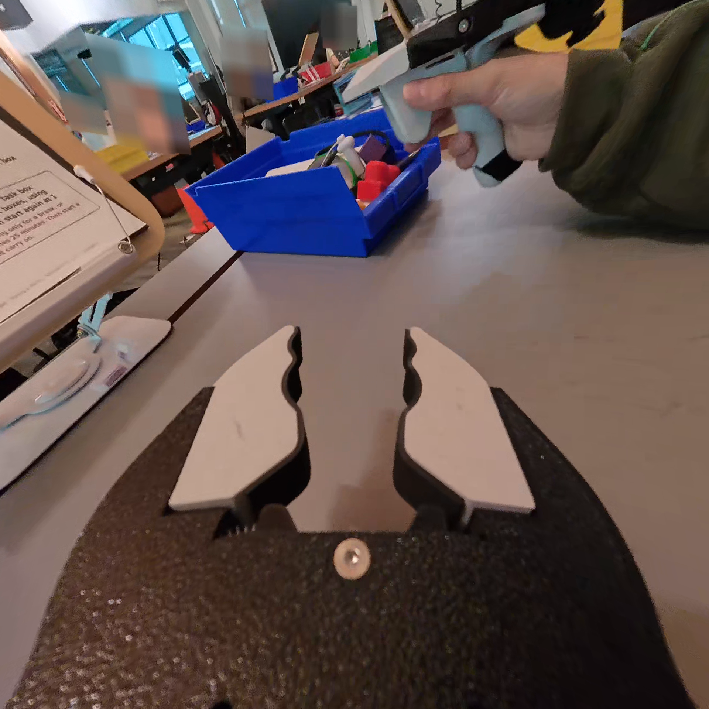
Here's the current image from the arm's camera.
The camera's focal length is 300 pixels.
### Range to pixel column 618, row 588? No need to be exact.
2 inches

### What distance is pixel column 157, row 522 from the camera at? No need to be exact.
2 inches

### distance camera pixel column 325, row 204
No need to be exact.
12 inches

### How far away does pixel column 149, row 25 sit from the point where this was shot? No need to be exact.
193 inches

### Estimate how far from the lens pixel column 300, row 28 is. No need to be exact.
178 inches

